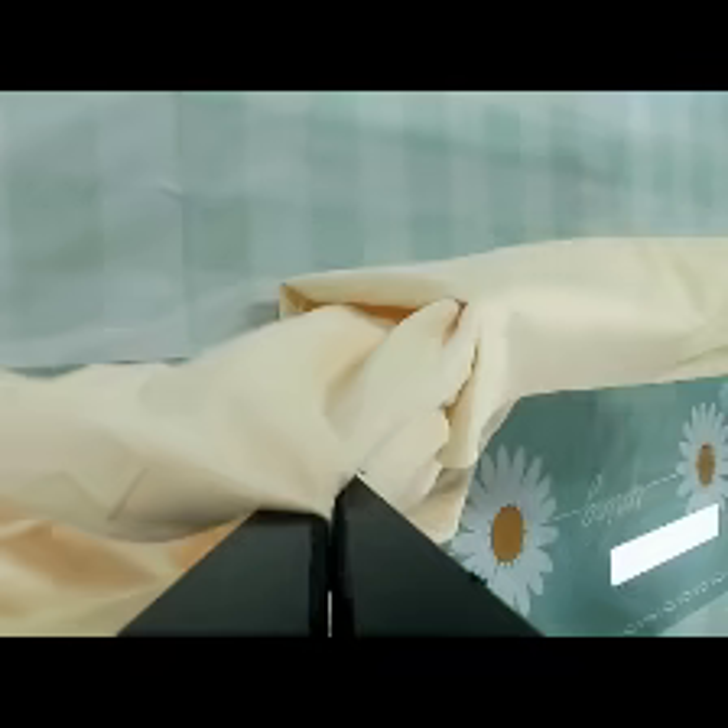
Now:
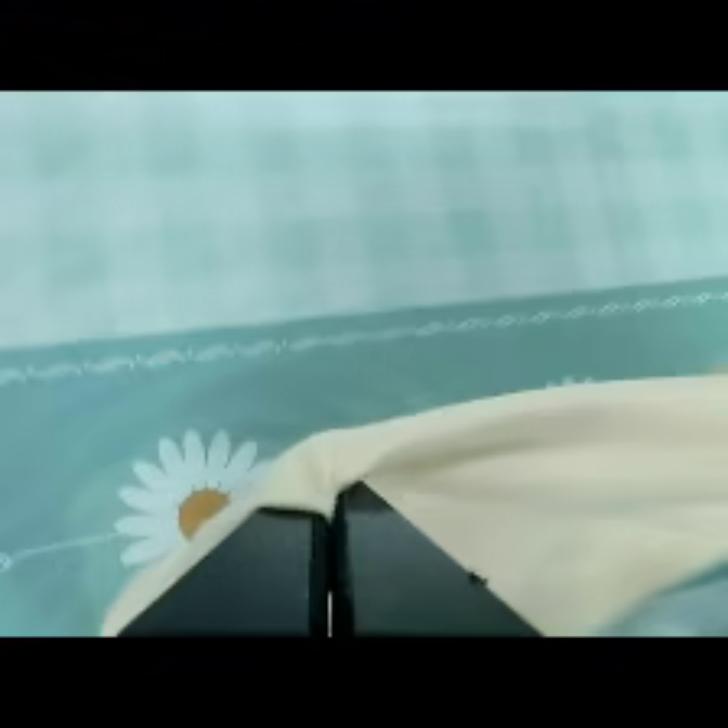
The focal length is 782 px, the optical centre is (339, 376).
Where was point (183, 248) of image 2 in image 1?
[49, 212]
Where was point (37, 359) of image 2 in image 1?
out of view
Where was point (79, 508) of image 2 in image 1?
out of view
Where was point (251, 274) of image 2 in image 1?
[154, 272]
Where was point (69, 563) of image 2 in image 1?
out of view
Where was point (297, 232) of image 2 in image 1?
[225, 212]
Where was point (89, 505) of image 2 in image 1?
out of view
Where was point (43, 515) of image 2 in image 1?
out of view
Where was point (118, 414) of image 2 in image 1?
out of view
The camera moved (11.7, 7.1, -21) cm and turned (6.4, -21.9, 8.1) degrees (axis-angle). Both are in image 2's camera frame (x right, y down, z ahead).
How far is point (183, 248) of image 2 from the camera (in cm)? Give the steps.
Same point in image 1: (49, 212)
Lens distortion: small
Without the rotation = (49, 212) rotated by (-6.4, 21.9, -8.1) degrees = (349, 329)
Shift in x = 349 - 183 = 166 px
Pixels from centre = 349 - 339 = 10 px
Depth = (focal length × move right - pixels from centre × move ahead) / shift = (782 × 11.7 - 10 × (-21)) / 166 = (9149.4 - (-210)) / 166 = 9359.4 / 166 = 56.4 cm
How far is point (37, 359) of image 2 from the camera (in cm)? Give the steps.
Same point in image 1: out of view, so can't triangulate
Estimated depth ≈ 51.6 cm
